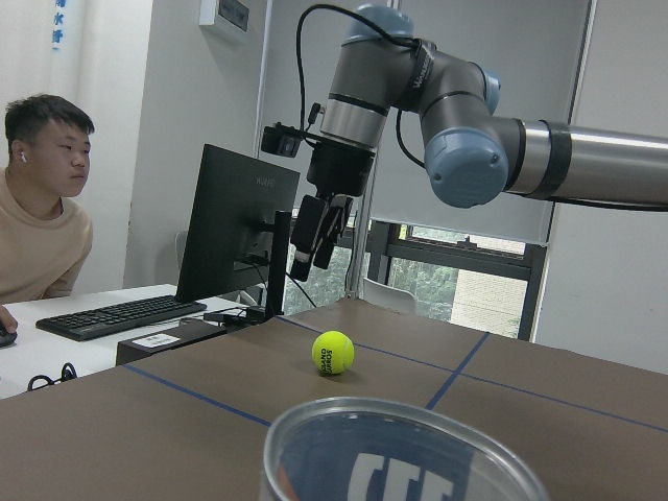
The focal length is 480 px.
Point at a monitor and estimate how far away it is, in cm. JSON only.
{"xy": [237, 240], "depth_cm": 110.9}
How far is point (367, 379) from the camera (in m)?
0.777
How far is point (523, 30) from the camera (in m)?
2.281
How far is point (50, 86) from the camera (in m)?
2.156
